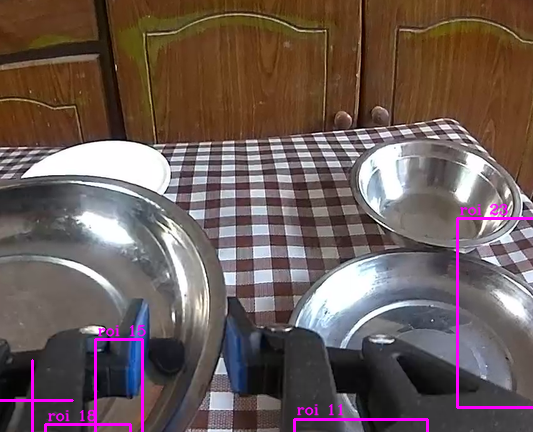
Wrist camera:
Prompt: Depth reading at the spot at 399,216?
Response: 45.5 centimetres

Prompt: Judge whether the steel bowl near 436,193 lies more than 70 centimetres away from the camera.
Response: Nope

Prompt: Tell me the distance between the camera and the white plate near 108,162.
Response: 46.4 centimetres

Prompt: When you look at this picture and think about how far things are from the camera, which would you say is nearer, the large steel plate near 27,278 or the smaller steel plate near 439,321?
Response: The large steel plate

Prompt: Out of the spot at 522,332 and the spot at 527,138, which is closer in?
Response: The spot at 522,332

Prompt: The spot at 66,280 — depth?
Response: 18.8 centimetres

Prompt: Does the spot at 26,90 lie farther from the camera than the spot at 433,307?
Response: Yep

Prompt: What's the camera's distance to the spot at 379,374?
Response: 8.0 centimetres

